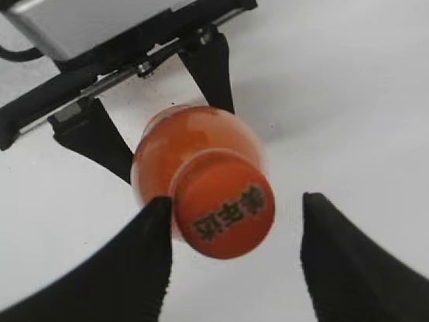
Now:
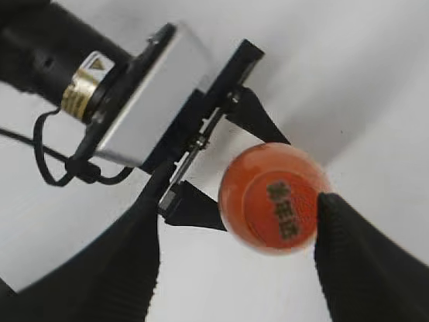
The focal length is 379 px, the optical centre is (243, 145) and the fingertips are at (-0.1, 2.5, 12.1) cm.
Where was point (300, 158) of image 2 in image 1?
[253, 144]
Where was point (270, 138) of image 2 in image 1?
[218, 103]
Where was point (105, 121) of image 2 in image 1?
out of view
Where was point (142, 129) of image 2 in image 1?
[86, 17]
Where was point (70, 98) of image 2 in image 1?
out of view
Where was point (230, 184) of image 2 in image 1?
[161, 138]
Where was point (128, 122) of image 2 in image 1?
out of view
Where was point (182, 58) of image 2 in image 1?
out of view
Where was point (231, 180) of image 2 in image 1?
[165, 135]
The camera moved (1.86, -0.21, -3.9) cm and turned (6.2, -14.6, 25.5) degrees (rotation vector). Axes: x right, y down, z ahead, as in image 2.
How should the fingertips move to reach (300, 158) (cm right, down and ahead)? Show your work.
Match in image 1: (253, 144)
Lens distortion: small
Corrected for the turn = (253, 144) rotated by (-6.2, 14.6, -25.5) degrees = (357, 158)
Shift in x = 357 − 300 = 57 px
Pixels from centre = 357 − 243 = 114 px
Depth = (focal length × move right − pixels from centre × move ahead) / shift = (379 × 1.86 − 114 × (-3.9)) / 57 = (704.94 − (-444.6)) / 57 = 1149.54 / 57 = 20.2 cm
Right of the camera = (x − centre x) × depth / focal length = (300 − 243) × 20.2 / 379 = 3.0 cm
Down from the camera = (y − centre y) × depth / focal length = (158 − 145) × 20.2 / 379 = 0.7 cm
From the fingertips = (right, down, depth) − fingertips = (3.0, 0.7, 20.2) − (-0.1, 2.5, 12.1) = (3.1, -1.8, 8.1) cm
If I closed now, would that point be between the fingertips? no
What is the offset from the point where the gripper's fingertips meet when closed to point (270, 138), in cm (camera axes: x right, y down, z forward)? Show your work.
Match in image 1: (218, 103)
Lens distortion: small
Corrected for the turn = (218, 103) rotated by (-6.2, 14.6, -25.5) degrees = (305, 136)
Shift in x = 305 − 270 = 35 px
Pixels from centre = 305 − 243 = 62 px
Depth = (focal length × move right − pixels from centre × move ahead) / shift = (379 × 1.86 − 62 × (-3.9)) / 35 = (704.94 − (-241.8)) / 35 = 946.74 / 35 = 27.0 cm
Right of the camera = (x − centre x) × depth / focal length = (270 − 243) × 27.0 / 379 = 1.9 cm
Down from the camera = (y − centre y) × depth / focal length = (138 − 145) × 27.0 / 379 = -0.5 cm
From the fingertips = (right, down, depth) − fingertips = (1.9, -0.5, 27.0) − (-0.1, 2.5, 12.1) = (2.0, -3.0, 14.9) cm
If I closed now, would that point be between the fingertips? no
